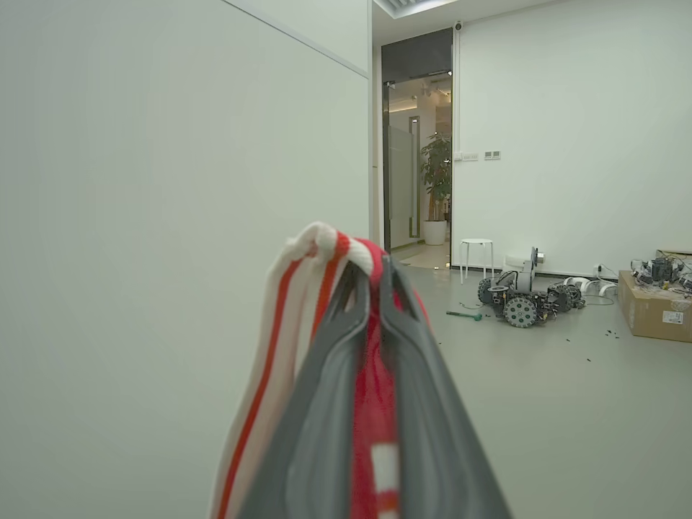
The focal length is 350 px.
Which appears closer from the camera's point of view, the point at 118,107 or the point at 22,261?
the point at 22,261

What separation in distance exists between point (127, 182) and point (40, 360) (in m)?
0.237

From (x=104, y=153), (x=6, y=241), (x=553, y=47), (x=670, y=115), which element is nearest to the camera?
(x=6, y=241)

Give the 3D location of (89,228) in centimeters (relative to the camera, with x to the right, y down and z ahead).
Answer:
(-31.8, -3.8, 44.2)

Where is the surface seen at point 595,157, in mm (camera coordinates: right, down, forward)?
(2193, -901, 2938)

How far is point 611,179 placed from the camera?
2.908 metres

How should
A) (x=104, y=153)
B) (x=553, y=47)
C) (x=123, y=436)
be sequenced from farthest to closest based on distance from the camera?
(x=553, y=47) → (x=123, y=436) → (x=104, y=153)

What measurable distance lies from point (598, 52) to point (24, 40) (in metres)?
3.812

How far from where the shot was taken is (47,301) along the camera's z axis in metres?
0.417

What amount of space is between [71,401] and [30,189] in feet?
0.862

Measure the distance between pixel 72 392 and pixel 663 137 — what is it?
385.8 cm

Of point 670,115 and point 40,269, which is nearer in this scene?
point 40,269

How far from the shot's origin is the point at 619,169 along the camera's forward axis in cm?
286.7

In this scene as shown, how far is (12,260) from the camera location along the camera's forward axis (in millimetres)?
387

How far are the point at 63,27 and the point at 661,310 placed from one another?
3.001m

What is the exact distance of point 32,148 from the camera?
0.387m

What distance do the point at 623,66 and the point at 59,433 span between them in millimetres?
3963

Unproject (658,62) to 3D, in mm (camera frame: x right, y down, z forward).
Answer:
(2537, -1603, 2592)

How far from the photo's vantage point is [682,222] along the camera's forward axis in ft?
8.959

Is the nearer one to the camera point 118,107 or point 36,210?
point 36,210

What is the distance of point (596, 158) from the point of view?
2931 mm

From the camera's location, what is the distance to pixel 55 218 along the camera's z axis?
0.412 metres

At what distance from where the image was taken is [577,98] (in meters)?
2.932
